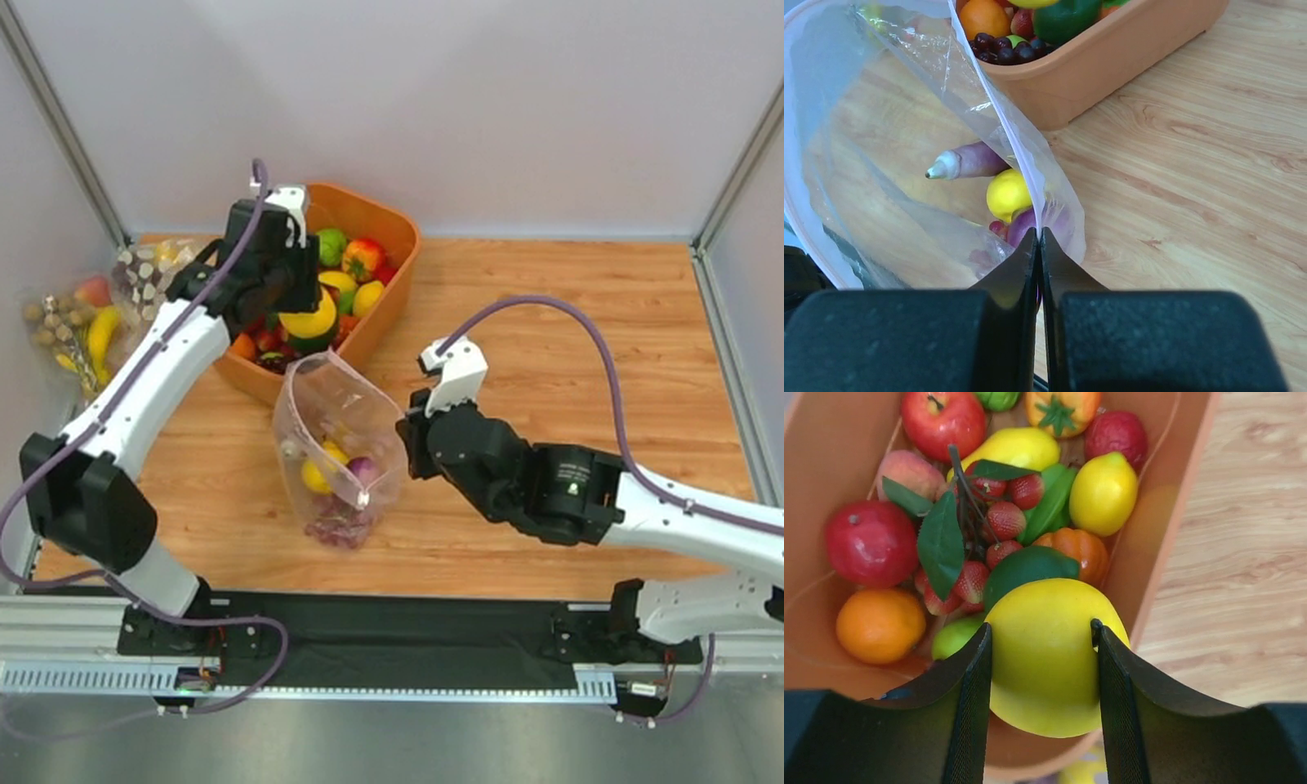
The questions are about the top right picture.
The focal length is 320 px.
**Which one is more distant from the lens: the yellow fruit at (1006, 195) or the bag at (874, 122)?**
the bag

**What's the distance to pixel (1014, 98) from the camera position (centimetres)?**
~36.4 centimeters

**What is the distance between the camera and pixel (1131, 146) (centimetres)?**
~42.8 centimeters

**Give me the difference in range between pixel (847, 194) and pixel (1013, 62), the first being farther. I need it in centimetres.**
~14.4 centimeters

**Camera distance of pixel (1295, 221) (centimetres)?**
~35.8 centimeters

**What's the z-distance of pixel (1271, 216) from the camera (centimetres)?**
~36.5 centimeters

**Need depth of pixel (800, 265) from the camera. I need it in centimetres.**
~35.7 centimeters

